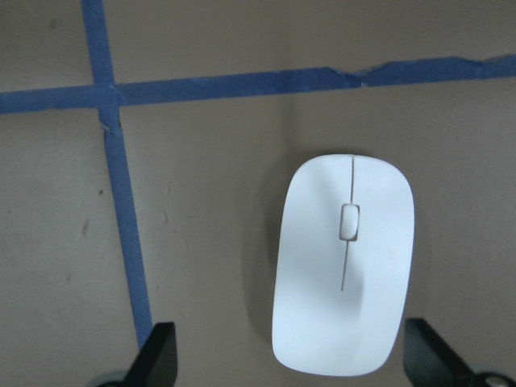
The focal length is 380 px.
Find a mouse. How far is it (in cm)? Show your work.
Location: (347, 233)
Endpoints: (277, 258), (409, 271)
Span in the image = sqrt((409 - 277)**2 + (271 - 258)**2) = 133 px
Physical span ~ 5.8 cm
Depth = focal length * physical span / span in the image = 380 * 5.8 / 133 = 16.6 cm
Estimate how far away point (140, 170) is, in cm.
18.2
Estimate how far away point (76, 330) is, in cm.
20.9
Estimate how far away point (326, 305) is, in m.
0.171
